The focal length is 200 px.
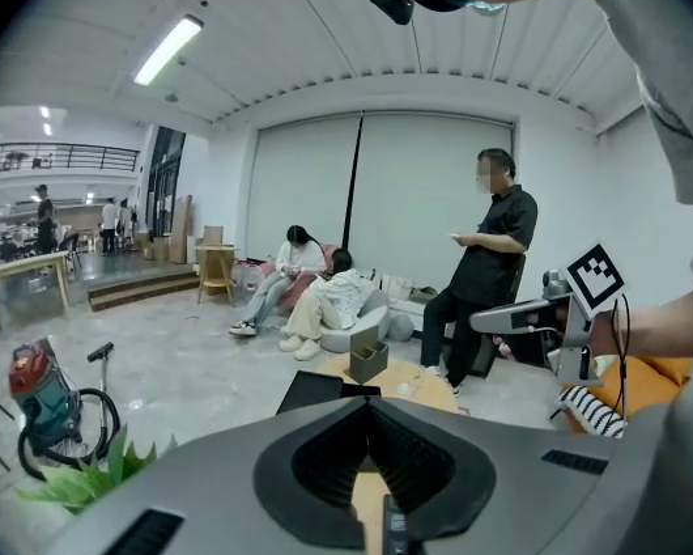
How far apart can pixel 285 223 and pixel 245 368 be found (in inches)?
80.48

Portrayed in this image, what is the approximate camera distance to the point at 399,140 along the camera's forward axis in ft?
6.680

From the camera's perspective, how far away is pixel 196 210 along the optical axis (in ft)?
10.549

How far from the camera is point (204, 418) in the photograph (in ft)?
2.482

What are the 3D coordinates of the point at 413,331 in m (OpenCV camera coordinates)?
(0.720, 0.577, 1.986)

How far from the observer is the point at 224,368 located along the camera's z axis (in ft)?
3.871

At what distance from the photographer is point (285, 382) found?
44.98 inches

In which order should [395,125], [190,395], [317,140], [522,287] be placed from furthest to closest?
1. [317,140]
2. [395,125]
3. [522,287]
4. [190,395]

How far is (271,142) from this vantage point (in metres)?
2.692

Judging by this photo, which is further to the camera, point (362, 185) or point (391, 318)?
point (362, 185)

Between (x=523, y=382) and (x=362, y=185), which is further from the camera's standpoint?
(x=362, y=185)

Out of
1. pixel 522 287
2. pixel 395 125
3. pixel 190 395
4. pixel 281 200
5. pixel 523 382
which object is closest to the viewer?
pixel 190 395

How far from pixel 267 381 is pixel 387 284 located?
1.478 metres

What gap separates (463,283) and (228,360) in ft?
5.369

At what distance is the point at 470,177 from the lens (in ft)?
5.893

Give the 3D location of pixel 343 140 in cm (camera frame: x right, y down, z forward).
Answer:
(-6.5, -172.4, 228.4)

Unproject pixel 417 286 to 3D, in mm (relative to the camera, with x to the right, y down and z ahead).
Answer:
(799, 87, 2137)

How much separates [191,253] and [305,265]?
2725 mm

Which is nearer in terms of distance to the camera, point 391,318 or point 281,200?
point 391,318

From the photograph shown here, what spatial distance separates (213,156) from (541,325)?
4.334m

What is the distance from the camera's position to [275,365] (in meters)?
1.306

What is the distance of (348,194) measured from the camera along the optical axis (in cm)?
234.1

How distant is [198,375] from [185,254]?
3.113 m
